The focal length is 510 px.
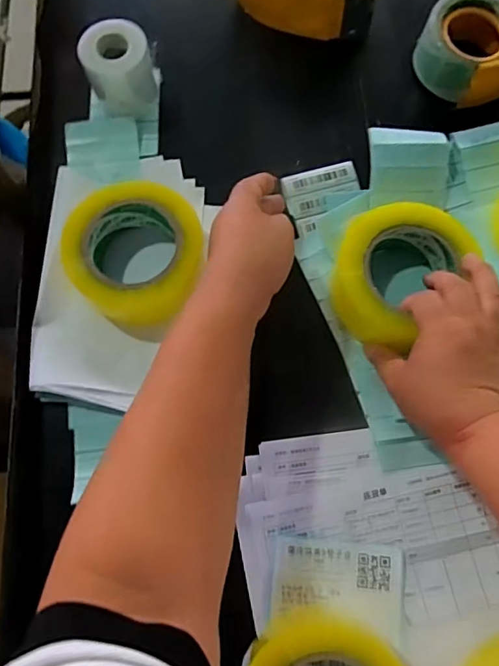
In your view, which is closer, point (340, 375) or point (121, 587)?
point (121, 587)

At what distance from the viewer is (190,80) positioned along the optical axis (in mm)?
575

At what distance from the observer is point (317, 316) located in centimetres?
48.9

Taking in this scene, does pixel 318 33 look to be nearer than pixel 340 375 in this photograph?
No

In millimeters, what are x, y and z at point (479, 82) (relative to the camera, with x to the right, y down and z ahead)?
(231, -252, 511)

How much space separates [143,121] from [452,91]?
330 mm

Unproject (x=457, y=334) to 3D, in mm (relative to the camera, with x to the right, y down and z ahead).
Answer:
(160, 1, 391)

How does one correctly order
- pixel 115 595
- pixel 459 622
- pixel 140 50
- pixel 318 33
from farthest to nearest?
pixel 318 33 > pixel 140 50 > pixel 459 622 > pixel 115 595

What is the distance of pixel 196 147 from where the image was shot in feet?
1.79

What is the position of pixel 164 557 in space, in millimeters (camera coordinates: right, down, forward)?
(-47, 124, 282)

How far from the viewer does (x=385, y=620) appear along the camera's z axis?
0.41 m

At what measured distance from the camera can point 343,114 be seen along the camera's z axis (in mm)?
562

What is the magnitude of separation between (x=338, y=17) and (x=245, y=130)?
0.497 feet

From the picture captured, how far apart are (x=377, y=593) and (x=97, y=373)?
0.31 metres

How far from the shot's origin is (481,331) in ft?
1.28

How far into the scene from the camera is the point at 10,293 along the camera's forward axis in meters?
0.50

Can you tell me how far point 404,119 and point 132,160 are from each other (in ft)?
0.98

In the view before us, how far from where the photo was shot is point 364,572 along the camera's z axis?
0.42 metres

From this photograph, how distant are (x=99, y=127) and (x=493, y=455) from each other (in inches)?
19.24

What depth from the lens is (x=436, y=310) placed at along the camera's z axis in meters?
0.41

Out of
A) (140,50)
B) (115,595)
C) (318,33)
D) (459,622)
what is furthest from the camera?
(318,33)

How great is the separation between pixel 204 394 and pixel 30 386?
218 mm

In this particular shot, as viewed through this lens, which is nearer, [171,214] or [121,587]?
[121,587]
